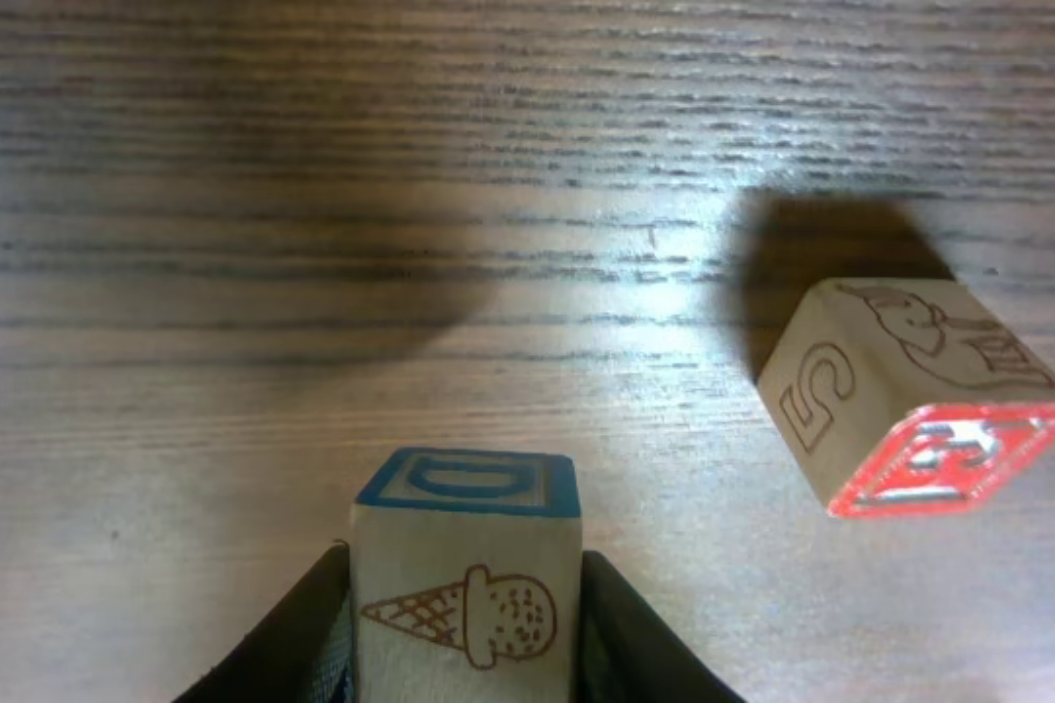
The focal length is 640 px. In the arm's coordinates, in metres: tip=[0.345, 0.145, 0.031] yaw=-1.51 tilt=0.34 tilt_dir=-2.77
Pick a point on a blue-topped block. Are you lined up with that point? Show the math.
Blue-topped block: at (430, 479)
Going straight down, the gripper lands at: (440, 392)
Error right in the image ≈ -0.004 m
Error up in the image ≈ 0.017 m (measured in the arm's xy plane; from this camera angle, the point appears below the landing spot)
Image right, in the arm's axes = (cos(yaw), sin(yaw)) = (cos(-1.51), sin(-1.51)) = (0.061, -0.998)
Image up, in the arm's axes = (-sin(yaw), cos(yaw)) = (0.998, 0.061)
Move = error right × image right + error up × image up = -0.004 × (0.061, -0.998) + 0.017 × (0.998, 0.061) = (0.017, 0.005) m
Target = tip + move = (0.345, 0.145) + (0.017, 0.005) = (0.362, 0.150) m
Distance to move = √(0.017² + 0.005²) = 0.018 m
Lined up (within 0.02 m)? 0.018 < 0.02, so yes
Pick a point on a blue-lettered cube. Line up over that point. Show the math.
Blue-lettered cube: at (464, 559)
Going straight down, the gripper lands at: (440, 392)
Error right in the image ≈ -0.001 m
Error up in the image ≈ 0.019 m (measured in the arm's xy plane; from this camera angle, the point appears below the landing spot)
Image right, in the arm's axes = (cos(yaw), sin(yaw)) = (cos(-1.51), sin(-1.51)) = (0.061, -0.998)
Image up, in the arm's axes = (-sin(yaw), cos(yaw)) = (0.998, 0.061)
Move = error right × image right + error up × image up = -0.001 × (0.061, -0.998) + 0.019 × (0.998, 0.061) = (0.019, 0.002) m
Target = tip + move = (0.345, 0.145) + (0.019, 0.002) = (0.364, 0.147) m
Distance to move = √(0.019² + 0.002²) = 0.019 m
Already lined up (within 0.02 m)? 0.019 < 0.02, so yes
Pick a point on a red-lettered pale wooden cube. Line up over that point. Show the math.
Red-lettered pale wooden cube: at (921, 407)
Going straight down, the gripper lands at: (440, 392)
Error right in the image ≈ 0.066 m
Error up in the image ≈ 0.024 m (measured in the arm's xy plane; from this camera angle, the point appears below the landing spot)
Image right, in the arm's axes = (cos(yaw), sin(yaw)) = (cos(-1.51), sin(-1.51)) = (0.061, -0.998)
Image up, in the arm's axes = (-sin(yaw), cos(yaw)) = (0.998, 0.061)
Move = error right × image right + error up × image up = 0.066 × (0.061, -0.998) + 0.024 × (0.998, 0.061) = (0.028, -0.064) m
Target = tip + move = (0.345, 0.145) + (0.028, -0.064) = (0.373, 0.081) m
Distance to move = √(0.028² + (-0.064)²) = 0.070 m
Already lined up (within 0.02 m)? 0.070 ≥ 0.02, so no
